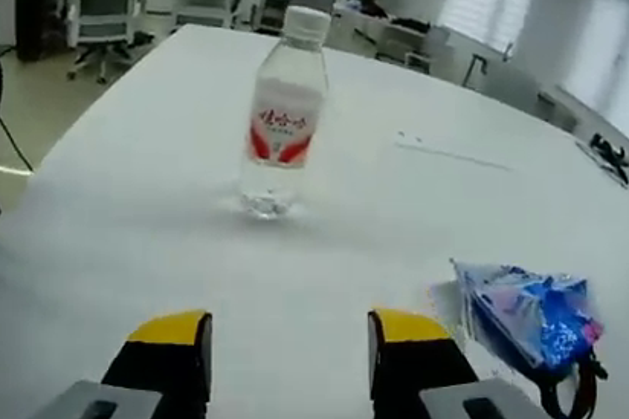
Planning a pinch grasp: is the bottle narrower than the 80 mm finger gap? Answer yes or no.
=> yes
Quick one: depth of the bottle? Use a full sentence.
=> The bottle has a depth from the camera of 218 mm.
